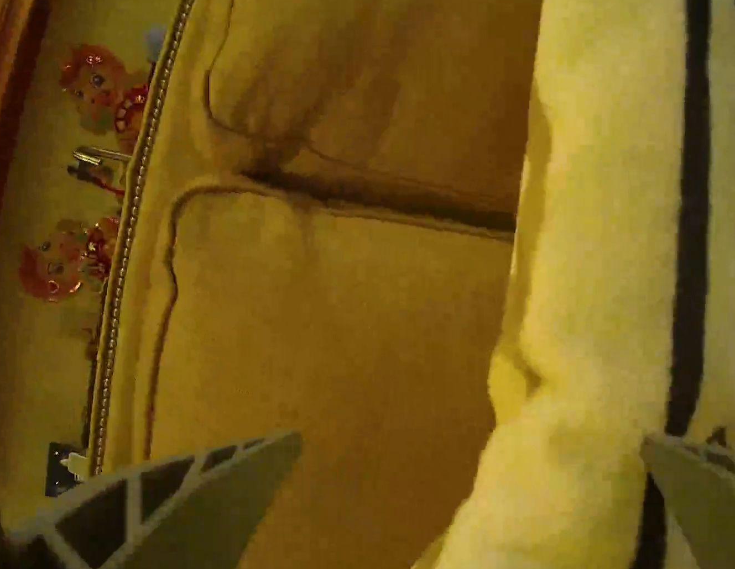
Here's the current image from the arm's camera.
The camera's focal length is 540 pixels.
**Question:** I'm trying to tell which is farther from the camera, point (632,109) or point (181,23). Use a full sentence.
**Answer:** When point (632,109) and point (181,23) are compared by camera distance, the farther is point (181,23).

**Question:** I'm trying to tell which is farther from the camera, point (327,547) or point (690,313). Use a full sentence.
**Answer:** When point (327,547) and point (690,313) are compared by camera distance, the farther is point (327,547).

**Question:** I'm trying to tell which is farther from the camera, point (471,290) or point (585,343). Use a full sentence.
**Answer:** When point (471,290) and point (585,343) are compared by camera distance, the farther is point (471,290).

**Question:** How far does the camera sit from point (385,118)? A rough figure will do. Use a full sentence.
**Answer:** The depth of point (385,118) is 426 millimetres.

